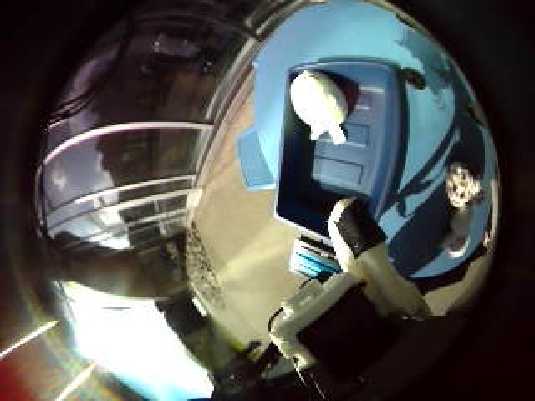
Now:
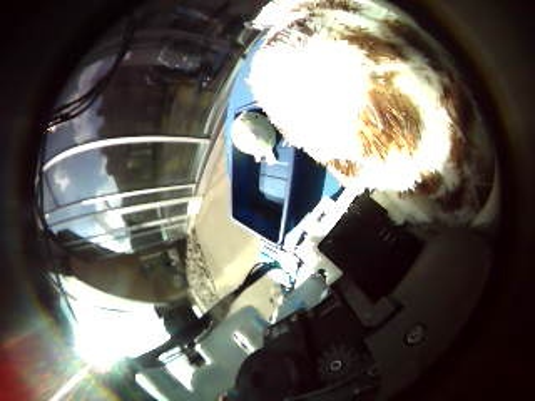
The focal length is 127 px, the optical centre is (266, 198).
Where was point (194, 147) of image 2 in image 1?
[194, 135]
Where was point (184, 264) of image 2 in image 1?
[184, 258]
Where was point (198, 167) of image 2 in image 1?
[198, 157]
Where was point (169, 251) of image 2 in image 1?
[168, 245]
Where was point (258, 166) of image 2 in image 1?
[313, 146]
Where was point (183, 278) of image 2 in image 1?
[182, 271]
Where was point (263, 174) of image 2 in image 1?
[320, 157]
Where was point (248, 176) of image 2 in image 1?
[300, 158]
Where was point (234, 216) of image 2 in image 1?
[280, 211]
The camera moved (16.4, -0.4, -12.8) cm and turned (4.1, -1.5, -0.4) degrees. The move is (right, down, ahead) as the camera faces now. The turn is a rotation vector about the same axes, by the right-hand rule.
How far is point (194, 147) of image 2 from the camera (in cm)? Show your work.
Same point in image 1: (194, 135)
Lens distortion: too large to triangulate
Estimated depth ≈ 179.0 cm
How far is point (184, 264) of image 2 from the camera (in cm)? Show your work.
Same point in image 1: (184, 258)
Lens distortion: too large to triangulate
Estimated depth ≈ 490.2 cm
